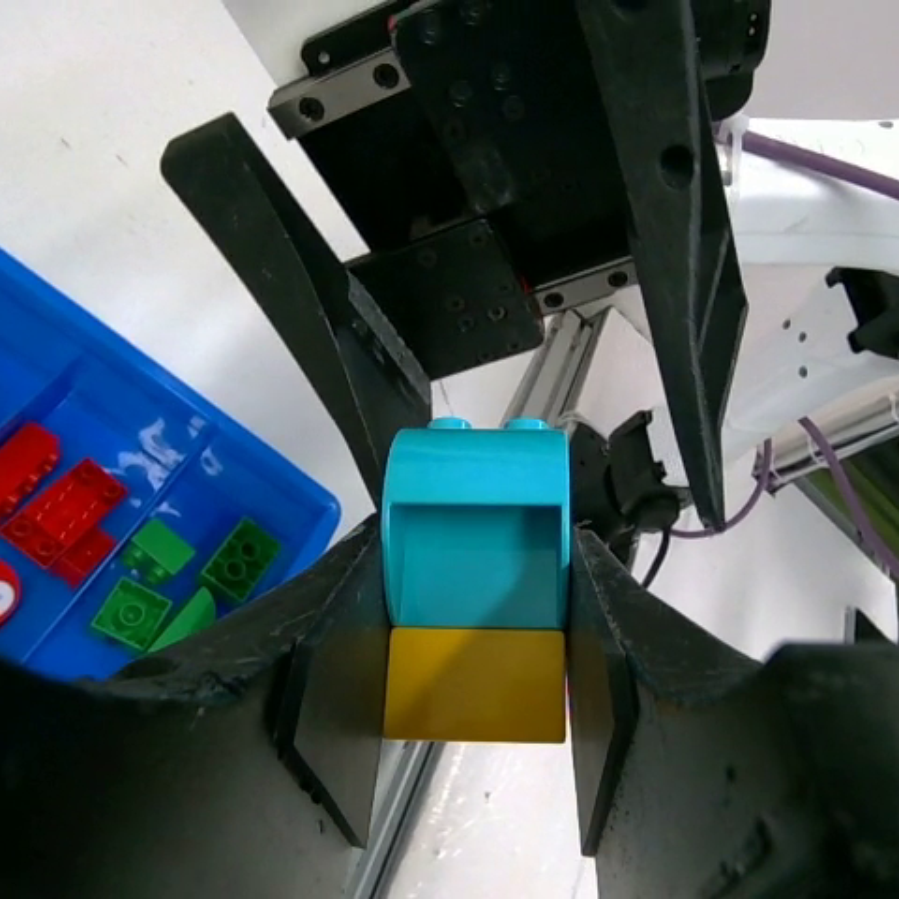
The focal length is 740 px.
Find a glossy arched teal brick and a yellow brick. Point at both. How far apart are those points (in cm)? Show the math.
Glossy arched teal brick: at (478, 501), depth ≈ 12.6 cm
Yellow brick: at (474, 684), depth ≈ 12.8 cm
Offset across the image ≈ 3.2 cm
Depth offset = 12.8 - 12.6 = 0.2 cm
Total distance = sqrt(offset across the image^2 + depth offset^2) = sqrt(3.2^2 + 0.2^2) = 3.2 cm
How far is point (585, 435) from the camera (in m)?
0.745
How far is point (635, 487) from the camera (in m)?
0.594
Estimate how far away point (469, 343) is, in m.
0.224
